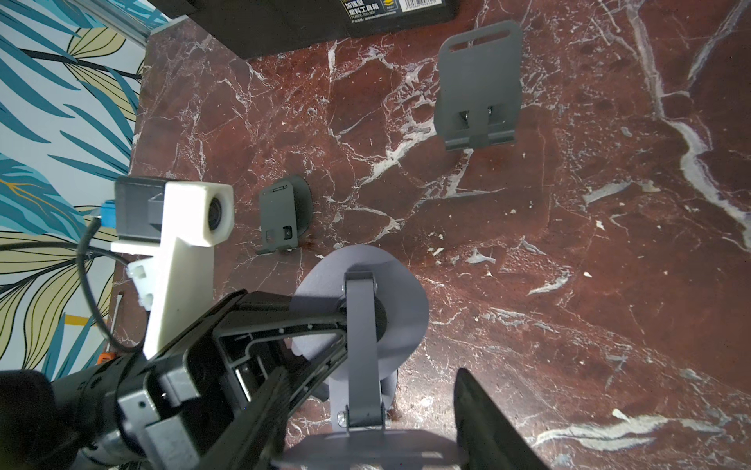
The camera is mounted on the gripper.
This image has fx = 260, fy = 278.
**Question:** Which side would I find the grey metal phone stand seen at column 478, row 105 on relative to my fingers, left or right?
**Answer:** Right, no doubt.

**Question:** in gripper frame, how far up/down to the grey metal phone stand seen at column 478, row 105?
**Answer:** Move 77 mm up.

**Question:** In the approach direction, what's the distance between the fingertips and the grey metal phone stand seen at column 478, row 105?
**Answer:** 182 mm more.

